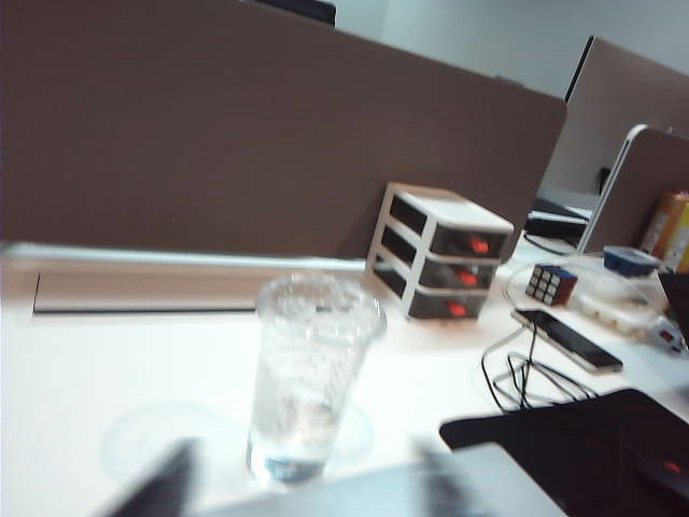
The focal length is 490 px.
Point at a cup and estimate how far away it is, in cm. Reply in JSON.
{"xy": [313, 377], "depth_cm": 33.3}
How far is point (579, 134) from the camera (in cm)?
121.5
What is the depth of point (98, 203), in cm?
60.0
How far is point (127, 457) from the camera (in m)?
0.371
